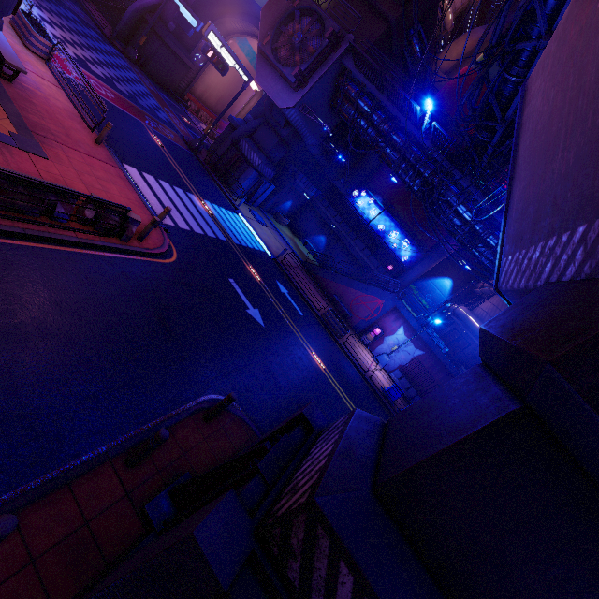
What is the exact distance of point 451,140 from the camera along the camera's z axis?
15.9 metres

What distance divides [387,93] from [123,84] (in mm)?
19298

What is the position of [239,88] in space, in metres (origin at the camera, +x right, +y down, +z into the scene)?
(-8.62, -30.13, 42.75)

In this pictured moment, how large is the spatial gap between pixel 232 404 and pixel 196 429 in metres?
1.86

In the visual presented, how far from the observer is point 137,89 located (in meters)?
24.6

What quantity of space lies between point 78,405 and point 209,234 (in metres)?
11.9

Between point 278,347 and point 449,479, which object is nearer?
point 449,479

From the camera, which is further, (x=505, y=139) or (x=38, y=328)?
(x=505, y=139)

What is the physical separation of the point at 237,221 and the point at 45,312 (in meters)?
16.5

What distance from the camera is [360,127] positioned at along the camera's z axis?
71.9 feet

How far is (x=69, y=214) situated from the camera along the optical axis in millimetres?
7914

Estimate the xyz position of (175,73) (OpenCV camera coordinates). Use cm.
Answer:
(-1386, -2526, 3347)

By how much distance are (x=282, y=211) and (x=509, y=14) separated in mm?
45001

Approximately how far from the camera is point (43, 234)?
751cm

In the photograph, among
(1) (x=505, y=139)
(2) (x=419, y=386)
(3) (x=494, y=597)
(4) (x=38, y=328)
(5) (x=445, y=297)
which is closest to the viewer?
(3) (x=494, y=597)

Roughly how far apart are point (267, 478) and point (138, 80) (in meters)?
35.1

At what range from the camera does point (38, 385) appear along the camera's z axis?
17.9 feet

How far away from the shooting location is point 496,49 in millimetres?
10547

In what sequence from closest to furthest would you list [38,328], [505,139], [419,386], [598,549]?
[598,549] → [38,328] → [505,139] → [419,386]

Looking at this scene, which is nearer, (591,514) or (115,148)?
(591,514)

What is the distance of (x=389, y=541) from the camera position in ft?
10.8

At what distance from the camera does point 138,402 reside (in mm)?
6719

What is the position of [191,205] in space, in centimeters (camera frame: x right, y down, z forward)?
(-613, -533, 1698)
